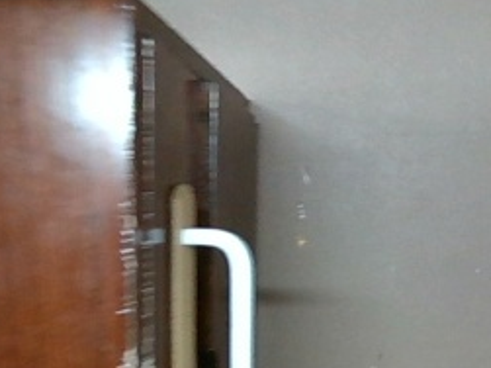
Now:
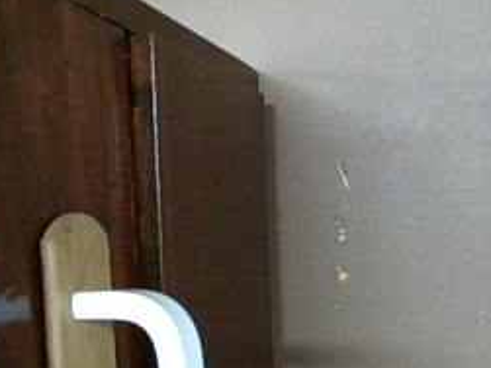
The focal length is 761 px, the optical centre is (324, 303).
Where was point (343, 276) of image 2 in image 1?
[301, 242]
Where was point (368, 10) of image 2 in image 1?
[327, 66]
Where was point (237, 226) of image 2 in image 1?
[241, 202]
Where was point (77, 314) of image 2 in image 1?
[184, 241]
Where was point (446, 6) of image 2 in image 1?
[379, 69]
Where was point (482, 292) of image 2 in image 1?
[393, 256]
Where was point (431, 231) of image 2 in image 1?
[362, 215]
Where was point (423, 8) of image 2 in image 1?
[363, 68]
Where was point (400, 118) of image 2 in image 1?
[345, 139]
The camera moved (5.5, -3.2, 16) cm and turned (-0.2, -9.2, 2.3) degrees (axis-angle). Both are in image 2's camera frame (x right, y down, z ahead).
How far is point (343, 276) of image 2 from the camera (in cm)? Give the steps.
Match in image 1: (301, 242)
Lens distortion: small
With the camera's turn undone = (301, 242) rotated by (0.2, 9.2, -2.3) degrees = (421, 237)
Shift in x = 421 - 343 = 78 px
Pixels from centre = 421 - 324 = 97 px
Depth = (focal length * move right - pixels from centre * move ahead) / shift = (761 * 5.5 - 97 * 16) / 78 = (4185.5 - 1552) / 78 = 2633.5 / 78 = 33.8 cm
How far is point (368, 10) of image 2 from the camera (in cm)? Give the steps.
Match in image 1: (327, 66)
Lens distortion: small
With the camera's turn undone = (327, 66) rotated by (0.2, 9.2, -2.3) degrees = (441, 58)
Shift in x = 441 - 368 = 73 px
Pixels from centre = 441 - 324 = 117 px
Depth = (focal length * move right - pixels from centre * move ahead) / shift = (761 * 5.5 - 117 * 16) / 73 = (4185.5 - 1872) / 73 = 2313.5 / 73 = 31.7 cm
